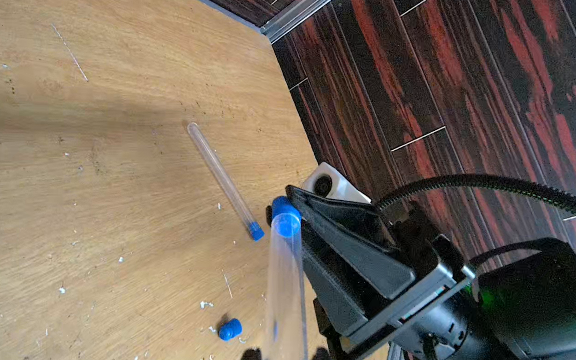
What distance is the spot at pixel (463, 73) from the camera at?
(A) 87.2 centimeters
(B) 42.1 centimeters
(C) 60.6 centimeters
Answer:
C
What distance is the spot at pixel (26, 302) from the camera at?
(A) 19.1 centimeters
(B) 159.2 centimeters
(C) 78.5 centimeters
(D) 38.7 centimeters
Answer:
A
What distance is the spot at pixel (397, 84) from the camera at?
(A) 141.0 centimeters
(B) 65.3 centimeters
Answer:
B
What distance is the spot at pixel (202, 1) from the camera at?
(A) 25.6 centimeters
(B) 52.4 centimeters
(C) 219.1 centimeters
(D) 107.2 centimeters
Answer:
B
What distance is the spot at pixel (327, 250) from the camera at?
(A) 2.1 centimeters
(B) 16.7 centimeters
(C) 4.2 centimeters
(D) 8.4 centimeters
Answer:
B
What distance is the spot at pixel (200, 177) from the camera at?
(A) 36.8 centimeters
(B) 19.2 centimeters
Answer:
A
